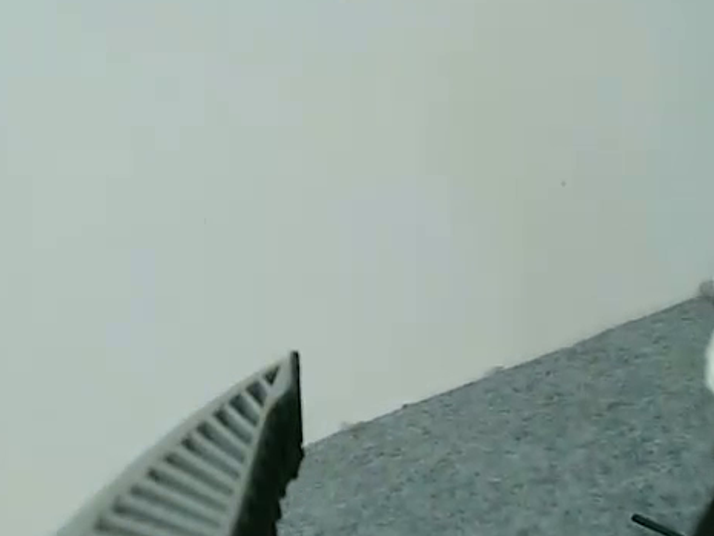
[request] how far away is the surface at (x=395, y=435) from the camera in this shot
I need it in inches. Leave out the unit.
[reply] 18.3
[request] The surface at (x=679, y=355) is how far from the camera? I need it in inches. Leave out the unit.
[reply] 17.8
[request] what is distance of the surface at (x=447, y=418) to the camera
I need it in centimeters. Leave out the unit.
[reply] 46.2
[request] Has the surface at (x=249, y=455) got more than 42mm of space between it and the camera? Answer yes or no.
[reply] Yes
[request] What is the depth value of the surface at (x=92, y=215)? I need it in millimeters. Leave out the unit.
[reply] 440
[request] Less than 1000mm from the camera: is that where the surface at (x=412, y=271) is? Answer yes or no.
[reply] Yes
